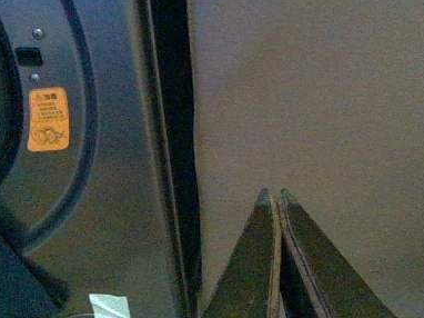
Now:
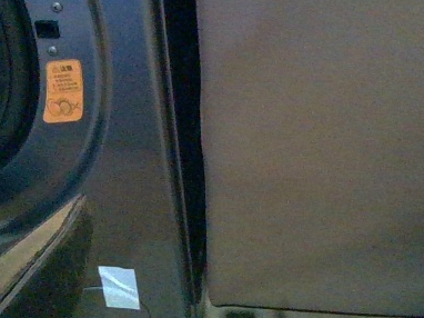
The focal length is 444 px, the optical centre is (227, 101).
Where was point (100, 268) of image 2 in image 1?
[91, 296]
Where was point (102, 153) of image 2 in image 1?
[91, 182]
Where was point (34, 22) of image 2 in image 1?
[15, 50]
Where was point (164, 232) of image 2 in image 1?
[158, 260]
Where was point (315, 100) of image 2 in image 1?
[315, 126]
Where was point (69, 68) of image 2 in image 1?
[53, 96]
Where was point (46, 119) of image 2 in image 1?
[31, 148]
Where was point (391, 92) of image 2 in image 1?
[395, 118]
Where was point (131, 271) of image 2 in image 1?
[123, 299]
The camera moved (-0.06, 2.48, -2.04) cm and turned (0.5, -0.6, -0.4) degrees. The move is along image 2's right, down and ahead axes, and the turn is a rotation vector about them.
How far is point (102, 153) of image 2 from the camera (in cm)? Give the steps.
Match in image 1: (91, 182)
Lens distortion: small
Corrected for the turn = (91, 182) rotated by (-0.5, 0.6, 0.4) degrees = (95, 185)
Disparity in y = 185 - 153 = 32 px
Pixels from centre = 185 - 101 = 84 px
Depth = (focal length × move down - pixels from centre × move ahead) / disparity = (444 × 2.48 - 84 × (-2.04)) / 32 = (1101.12 - (-171.36)) / 32 = 1272.48 / 32 = 39.8 cm
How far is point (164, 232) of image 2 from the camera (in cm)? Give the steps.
Match in image 1: (158, 260)
Lens distortion: small
Corrected for the turn = (158, 260) rotated by (-0.5, 0.6, 0.4) degrees = (161, 264)
Disparity in y = 264 - 232 = 32 px
Pixels from centre = 264 - 101 = 163 px
Depth = (focal length × move down - pixels from centre × move ahead) / disparity = (444 × 2.48 - 163 × (-2.04)) / 32 = (1101.12 - (-332.52)) / 32 = 1433.64 / 32 = 44.8 cm
